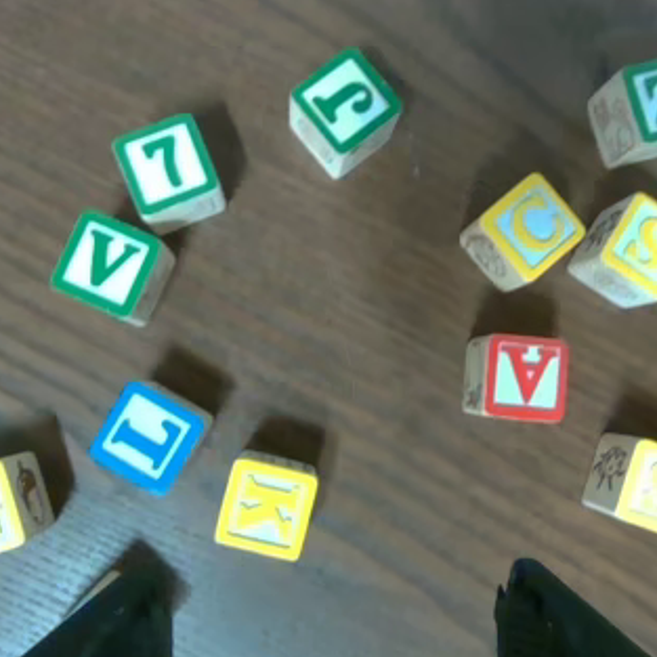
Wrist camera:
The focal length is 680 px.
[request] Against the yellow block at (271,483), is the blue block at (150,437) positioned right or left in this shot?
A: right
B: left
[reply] B
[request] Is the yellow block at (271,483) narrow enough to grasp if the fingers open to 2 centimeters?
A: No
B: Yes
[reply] A
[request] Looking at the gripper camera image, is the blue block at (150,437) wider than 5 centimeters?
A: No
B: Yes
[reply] A
